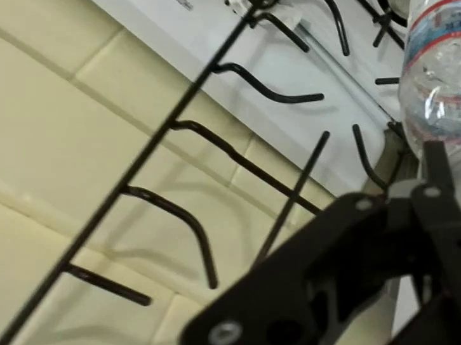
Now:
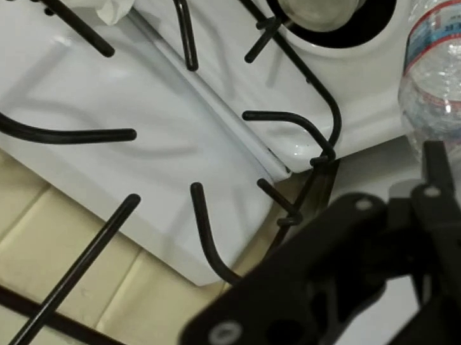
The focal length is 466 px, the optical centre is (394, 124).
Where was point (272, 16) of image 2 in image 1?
[383, 14]
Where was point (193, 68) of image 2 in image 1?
[346, 53]
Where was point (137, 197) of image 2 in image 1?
[328, 133]
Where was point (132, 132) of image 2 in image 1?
[320, 96]
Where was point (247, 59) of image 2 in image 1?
[374, 45]
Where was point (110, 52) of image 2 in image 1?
[307, 49]
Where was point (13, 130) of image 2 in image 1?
[274, 96]
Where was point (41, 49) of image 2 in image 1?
[251, 49]
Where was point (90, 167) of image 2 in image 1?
[281, 121]
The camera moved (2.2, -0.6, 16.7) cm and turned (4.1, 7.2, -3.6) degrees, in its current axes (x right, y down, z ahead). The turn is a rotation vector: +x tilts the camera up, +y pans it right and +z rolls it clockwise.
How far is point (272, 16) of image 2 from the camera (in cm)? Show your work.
Same point in image 1: (383, 14)
Lens distortion: small
Corrected for the turn = (383, 14) rotated by (-4.1, -7.2, 3.6) degrees = (330, 45)
Shift in x = 330 - 272 = 58 px
Pixels from centre = 330 - 394 = -64 px
Depth = (focal length × move right - pixels from centre × move ahead) / shift = (466 × 2.2 - (-64) × 16.7) / 58 = (1025.2 - (-1068.8)) / 58 = 2094 / 58 = 36.1 cm
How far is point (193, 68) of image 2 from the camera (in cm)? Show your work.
Same point in image 1: (346, 53)
Lens distortion: small
Corrected for the turn = (346, 53) rotated by (-4.1, -7.2, 3.6) degrees = (290, 81)
Shift in x = 290 - 193 = 97 px
Pixels from centre = 290 - 394 = -104 px
Depth = (focal length × move right - pixels from centre × move ahead) / shift = (466 × 2.2 - (-104) × 16.7) / 97 = (1025.2 - (-1736.8)) / 97 = 2762 / 97 = 28.5 cm
